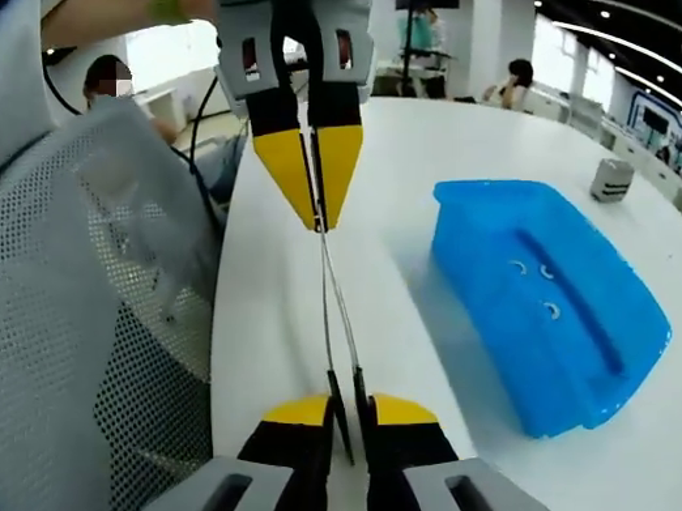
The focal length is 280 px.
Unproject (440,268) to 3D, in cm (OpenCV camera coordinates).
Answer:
(7.0, 0.9, 18.6)

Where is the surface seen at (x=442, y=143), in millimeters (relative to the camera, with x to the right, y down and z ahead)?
(153, -172, 376)

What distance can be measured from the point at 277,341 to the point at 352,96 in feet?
0.44

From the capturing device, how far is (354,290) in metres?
0.17

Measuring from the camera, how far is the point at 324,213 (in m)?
0.12

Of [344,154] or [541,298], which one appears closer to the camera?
[344,154]

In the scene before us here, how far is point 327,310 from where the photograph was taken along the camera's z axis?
0.534ft

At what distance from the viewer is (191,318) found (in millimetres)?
161

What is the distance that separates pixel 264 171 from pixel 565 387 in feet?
1.09

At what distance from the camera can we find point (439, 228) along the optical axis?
0.18 m

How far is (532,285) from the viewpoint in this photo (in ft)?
0.55

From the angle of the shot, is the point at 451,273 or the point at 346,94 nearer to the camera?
the point at 346,94

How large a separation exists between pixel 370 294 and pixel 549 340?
0.11m

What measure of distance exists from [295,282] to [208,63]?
167.10 inches

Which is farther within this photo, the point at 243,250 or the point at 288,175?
the point at 243,250

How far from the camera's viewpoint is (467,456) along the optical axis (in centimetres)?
9.5

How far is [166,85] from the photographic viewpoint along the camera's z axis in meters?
2.73
